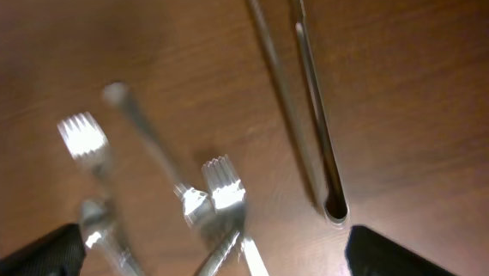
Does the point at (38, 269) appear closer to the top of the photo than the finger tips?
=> no
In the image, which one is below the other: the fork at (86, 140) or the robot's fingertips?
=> the robot's fingertips
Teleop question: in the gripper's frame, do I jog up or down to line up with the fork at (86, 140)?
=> down
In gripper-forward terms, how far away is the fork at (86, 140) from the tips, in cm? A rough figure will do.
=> about 16 cm
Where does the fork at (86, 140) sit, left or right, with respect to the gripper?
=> left
